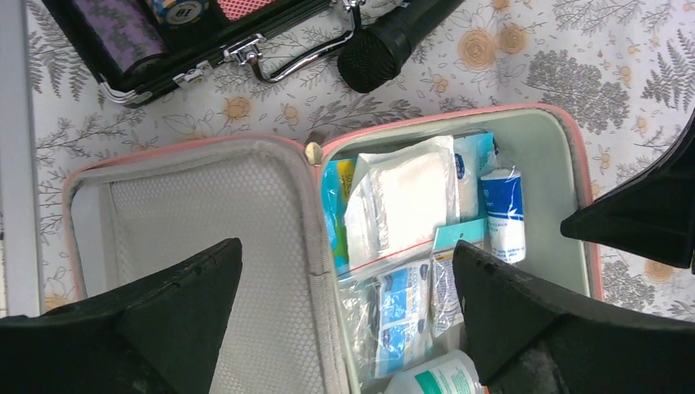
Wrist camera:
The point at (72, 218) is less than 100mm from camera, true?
No
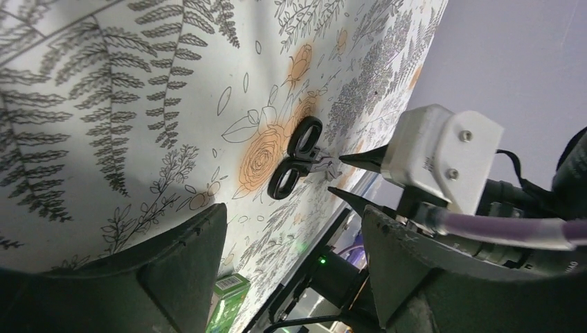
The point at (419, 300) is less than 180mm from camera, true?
Yes
